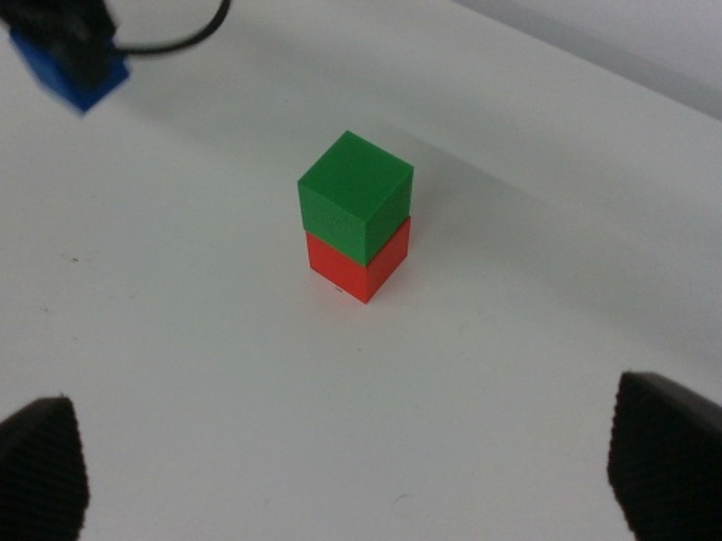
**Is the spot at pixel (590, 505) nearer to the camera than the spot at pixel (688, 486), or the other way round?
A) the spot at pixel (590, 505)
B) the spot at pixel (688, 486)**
B

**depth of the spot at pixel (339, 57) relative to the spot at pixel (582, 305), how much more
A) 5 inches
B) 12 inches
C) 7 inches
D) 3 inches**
A

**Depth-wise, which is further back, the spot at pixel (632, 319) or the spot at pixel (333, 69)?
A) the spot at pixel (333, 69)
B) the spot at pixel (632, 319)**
A

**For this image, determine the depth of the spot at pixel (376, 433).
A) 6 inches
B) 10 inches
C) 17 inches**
C

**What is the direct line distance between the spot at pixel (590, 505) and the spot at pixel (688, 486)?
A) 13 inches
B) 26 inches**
A

